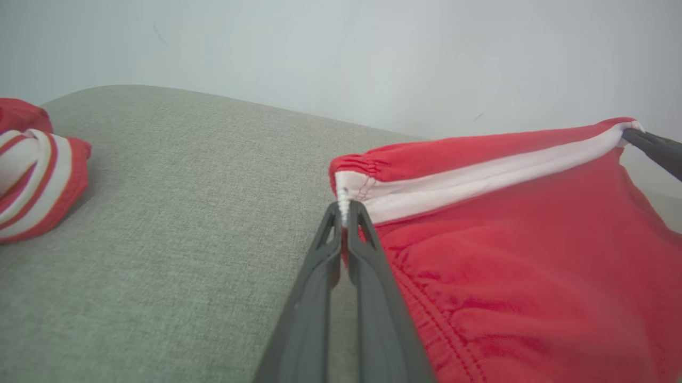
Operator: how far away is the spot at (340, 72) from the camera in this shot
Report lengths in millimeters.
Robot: 460 millimeters from the camera.
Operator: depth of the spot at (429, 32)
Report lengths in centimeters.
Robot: It's roughly 41.7 centimeters from the lens.
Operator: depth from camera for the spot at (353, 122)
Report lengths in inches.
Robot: About 20.3 inches.
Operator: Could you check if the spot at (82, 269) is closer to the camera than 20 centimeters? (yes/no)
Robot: Yes
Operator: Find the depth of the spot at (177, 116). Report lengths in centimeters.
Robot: Roughly 25.6 centimeters.
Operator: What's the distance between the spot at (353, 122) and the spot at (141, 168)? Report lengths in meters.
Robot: The distance is about 0.396 meters.
